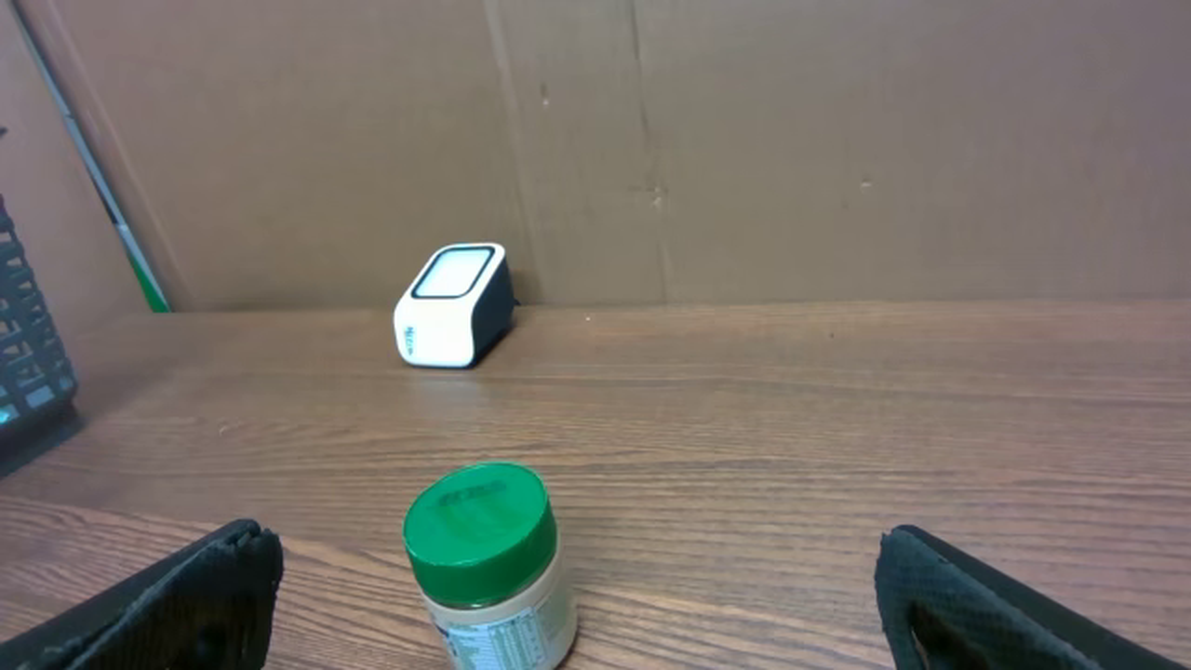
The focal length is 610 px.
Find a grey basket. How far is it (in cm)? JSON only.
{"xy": [40, 384], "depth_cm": 54.9}
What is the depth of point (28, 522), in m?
0.464
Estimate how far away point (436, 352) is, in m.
0.584
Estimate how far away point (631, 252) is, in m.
0.643
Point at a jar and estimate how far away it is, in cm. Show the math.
Pixel: (481, 531)
Edge pixels: (421, 591), (561, 554)
Size in the image = √((561 − 421)² + (591 − 554)²) = 145 px
Actual size ≈ 6.1 cm
Distance from the camera = focal length × actual size / size in the image = 610 × 6.1 / 145 = 25.7 cm
